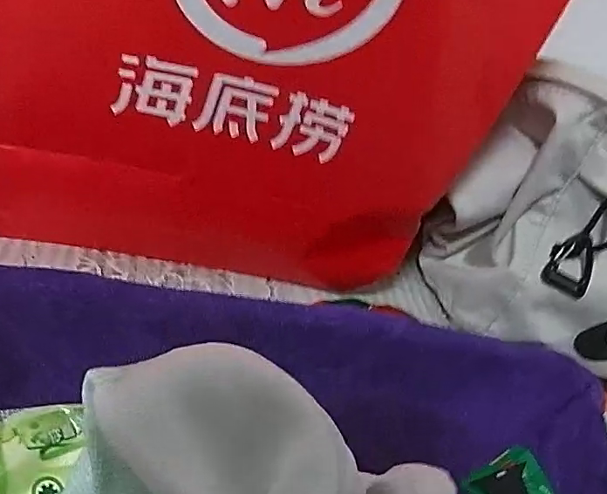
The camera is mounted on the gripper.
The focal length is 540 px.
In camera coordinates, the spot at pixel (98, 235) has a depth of 24.2 cm.
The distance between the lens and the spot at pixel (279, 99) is 21.3 cm.
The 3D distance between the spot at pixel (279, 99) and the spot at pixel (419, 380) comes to 14.4 cm.
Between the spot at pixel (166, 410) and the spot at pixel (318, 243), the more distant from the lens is the spot at pixel (318, 243).
